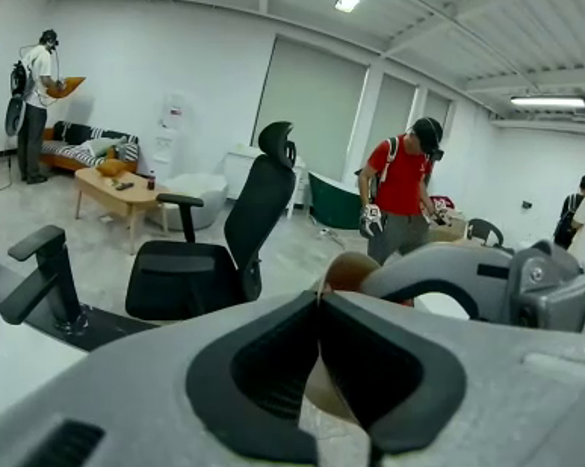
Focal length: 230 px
Looking at this photo, what's the depth of point (x=195, y=180)? Answer in a sentence. -> Point (x=195, y=180) is at a depth of 2.44m.
Looking at this photo, what's the depth of point (x=174, y=38)? Answer in a sentence. -> Point (x=174, y=38) is at a depth of 2.30m.
Looking at this photo, what's the depth of point (x=141, y=147)? Answer in a sentence. -> Point (x=141, y=147) is at a depth of 2.87m.
